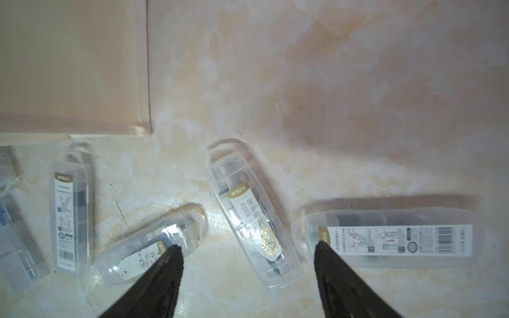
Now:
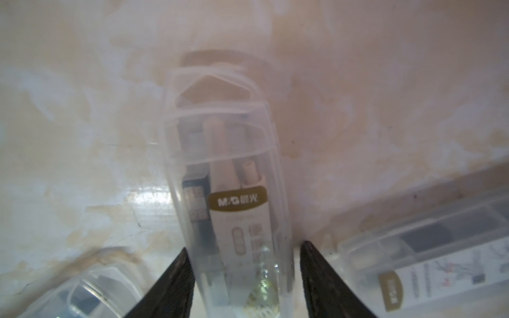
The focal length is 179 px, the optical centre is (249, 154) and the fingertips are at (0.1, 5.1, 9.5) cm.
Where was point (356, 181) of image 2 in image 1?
[318, 189]
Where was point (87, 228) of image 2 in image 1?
[186, 190]
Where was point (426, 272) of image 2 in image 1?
[343, 233]
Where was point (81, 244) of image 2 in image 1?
[181, 199]
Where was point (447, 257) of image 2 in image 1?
[353, 228]
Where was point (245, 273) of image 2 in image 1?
[253, 224]
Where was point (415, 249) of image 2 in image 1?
[340, 221]
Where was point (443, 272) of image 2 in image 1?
[352, 237]
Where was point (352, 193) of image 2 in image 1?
[316, 195]
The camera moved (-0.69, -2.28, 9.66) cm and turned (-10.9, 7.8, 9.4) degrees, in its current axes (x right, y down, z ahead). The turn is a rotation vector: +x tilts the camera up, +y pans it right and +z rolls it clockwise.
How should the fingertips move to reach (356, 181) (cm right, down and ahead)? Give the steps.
In image 1: (318, 189)
Lens distortion: small
Corrected for the turn = (318, 189) rotated by (10.9, -7.8, -9.4) degrees = (292, 145)
Disparity in x = 292 - 356 = -64 px
Pixels from centre = 292 - 249 = 43 px
Depth = (focal length · move right - pixels from centre · move ahead) / disparity = (179 · (-0.69) - 43 · 9.66) / (-64) = (-123.51 - 415.38) / (-64) = -538.89 / (-64) = 8.4 cm
Right of the camera = (x - centre x) · depth / focal length = (356 - 249) · 8.4 / 179 = 5.0 cm
Down from the camera = (y - centre y) · depth / focal length = (181 - 154) · 8.4 / 179 = 1.3 cm
Offset = (right, down, depth) - fingertips = (5.0, 1.3, 8.4) - (0.1, 5.1, 9.5) = (4.9, -3.8, -1.1) cm
Between the fingers? no
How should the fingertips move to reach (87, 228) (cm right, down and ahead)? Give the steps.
In image 1: (186, 190)
Lens distortion: small
Corrected for the turn = (186, 190) rotated by (10.9, -7.8, -9.4) degrees = (163, 169)
Disparity in x = 163 - 87 = 76 px
Pixels from centre = 163 - 249 = -86 px
Depth = (focal length · move right - pixels from centre · move ahead) / disparity = (179 · (-0.69) - (-86) · 9.66) / 76 = (-123.51 - (-830.76)) / 76 = 707.25 / 76 = 9.3 cm
Right of the camera ≈ -8.4 cm
Down from the camera ≈ 3.6 cm
Offset = (right, down, depth) - fingertips = (-8.4, 3.6, 9.3) - (0.1, 5.1, 9.5) = (-8.5, -1.5, -0.2) cm
Between the fingers? no
